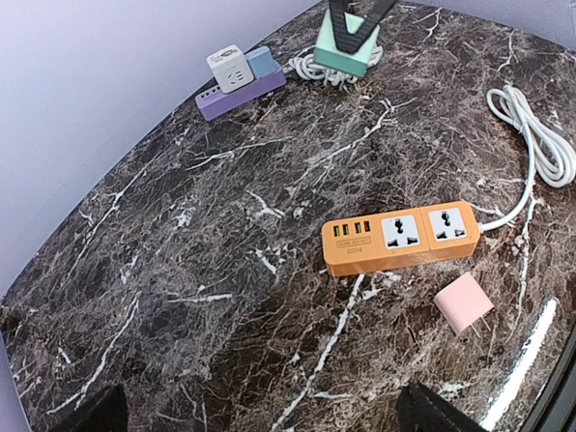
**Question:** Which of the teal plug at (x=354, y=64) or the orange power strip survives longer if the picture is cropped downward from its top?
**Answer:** the orange power strip

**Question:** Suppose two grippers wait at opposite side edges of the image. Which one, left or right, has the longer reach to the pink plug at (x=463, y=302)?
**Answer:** left

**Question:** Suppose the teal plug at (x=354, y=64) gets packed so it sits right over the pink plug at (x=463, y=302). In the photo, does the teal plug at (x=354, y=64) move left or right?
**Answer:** right

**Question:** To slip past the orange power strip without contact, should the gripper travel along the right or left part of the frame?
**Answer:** left

